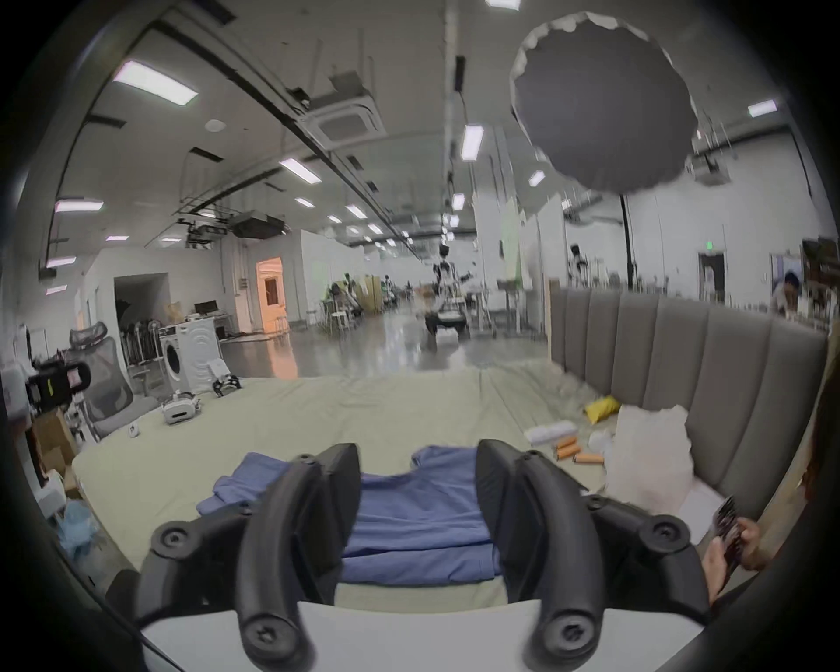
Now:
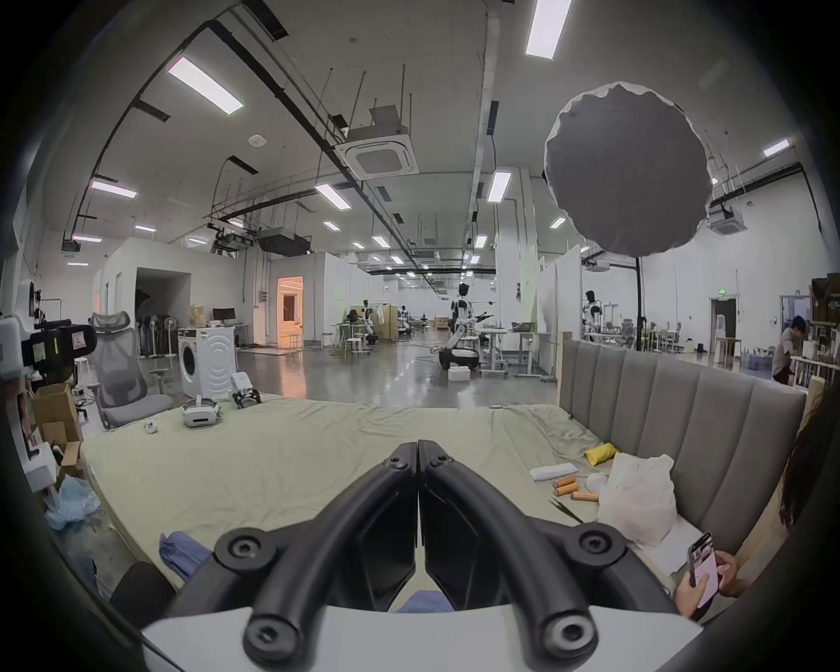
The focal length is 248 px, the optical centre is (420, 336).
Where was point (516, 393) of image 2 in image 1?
[506, 353]
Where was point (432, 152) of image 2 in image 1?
[401, 116]
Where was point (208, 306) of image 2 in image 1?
[187, 301]
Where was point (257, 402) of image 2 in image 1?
[237, 388]
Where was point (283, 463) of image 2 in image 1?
[259, 449]
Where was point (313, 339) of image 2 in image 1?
[298, 320]
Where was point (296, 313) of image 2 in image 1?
[279, 296]
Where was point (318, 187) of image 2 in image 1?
[284, 163]
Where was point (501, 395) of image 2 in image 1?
[491, 355]
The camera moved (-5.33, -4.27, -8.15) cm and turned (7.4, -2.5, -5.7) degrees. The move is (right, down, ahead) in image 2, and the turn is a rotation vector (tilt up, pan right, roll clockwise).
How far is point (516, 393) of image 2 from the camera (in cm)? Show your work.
Match in image 1: (506, 353)
Lens distortion: small
Without the rotation = (506, 353) rotated by (-7.4, 2.5, 5.7) degrees = (516, 396)
Shift in y = 396 - 393 = 3 px, too small to triangulate
Estimated depth: about 296.1 cm
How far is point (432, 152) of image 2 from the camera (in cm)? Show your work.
Match in image 1: (401, 116)
Lens distortion: too large to triangulate
Estimated depth: about 516.2 cm
